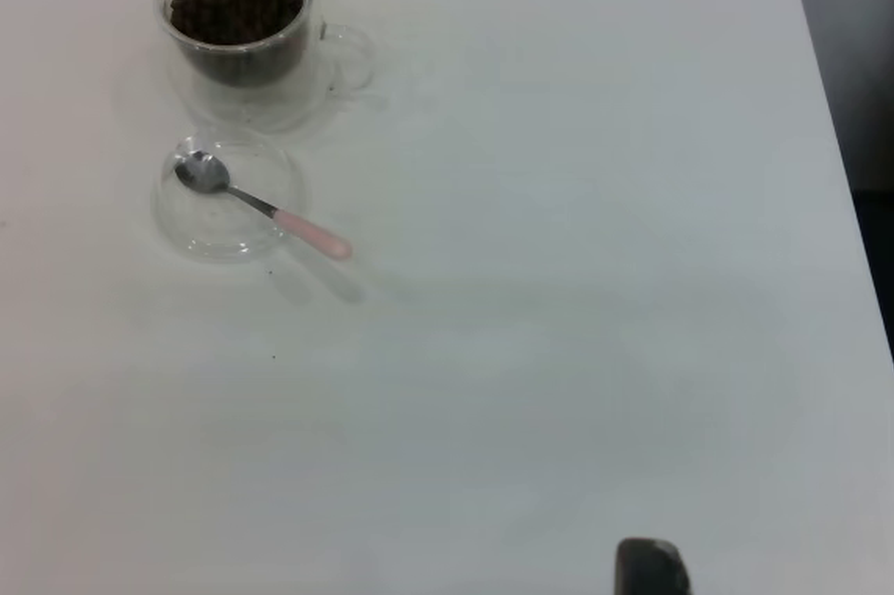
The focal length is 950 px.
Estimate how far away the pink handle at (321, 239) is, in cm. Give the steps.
Actual size: about 5.1 cm
Edge pixels: (274, 214), (349, 255)
Size in pixels = sqrt((349 - 274)^2 + (255 - 214)^2) = 85 px
Depth = focal length * actual size / size in pixels = 950 * 5.1 / 85 = 57.0 cm
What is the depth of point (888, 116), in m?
1.083
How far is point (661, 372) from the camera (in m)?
0.515
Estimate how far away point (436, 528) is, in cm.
46.9
